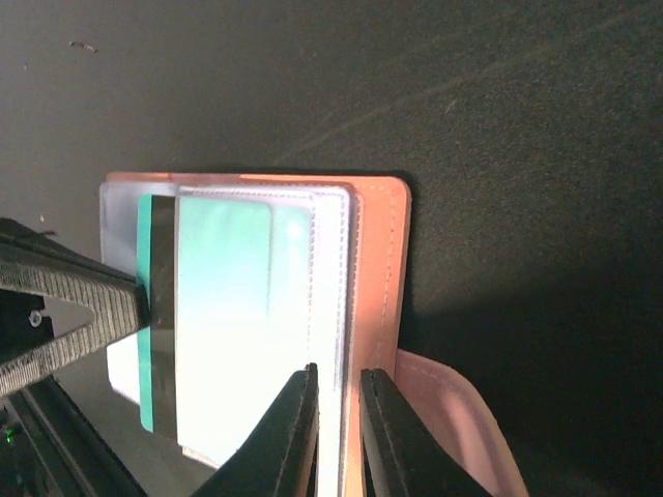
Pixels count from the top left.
Work out how far point (x=53, y=70) is from point (x=609, y=457). Answer in centimetres.
32.9 cm
What's the camera depth reading for point (x=70, y=227) in centimetres?
25.0 cm
What's the additional depth of point (x=53, y=70) compared with point (x=609, y=457) in centimetres?
18.4 cm
How far does point (x=32, y=134) lie from the point of view of this shot in centimetres?
29.4 cm
Would you say point (x=443, y=66) or point (x=653, y=358) is farther from the camera?
point (x=443, y=66)
